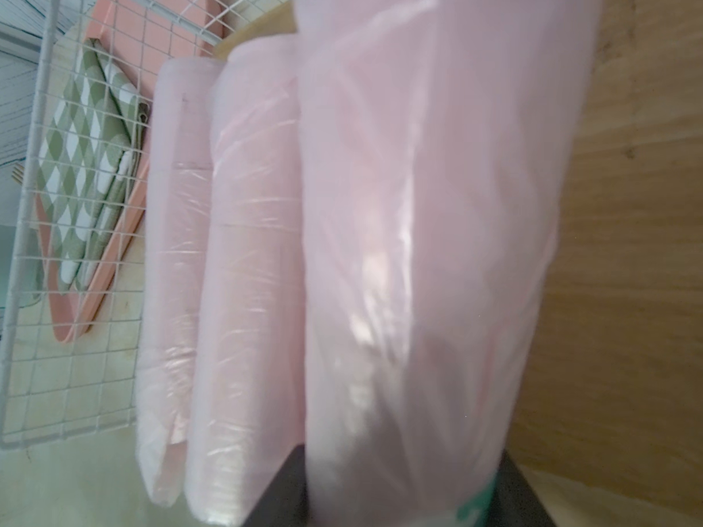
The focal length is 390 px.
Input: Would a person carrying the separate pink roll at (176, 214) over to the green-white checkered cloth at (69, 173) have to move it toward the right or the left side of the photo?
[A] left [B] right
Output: A
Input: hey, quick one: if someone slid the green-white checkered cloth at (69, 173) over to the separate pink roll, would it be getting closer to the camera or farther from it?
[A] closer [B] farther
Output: A
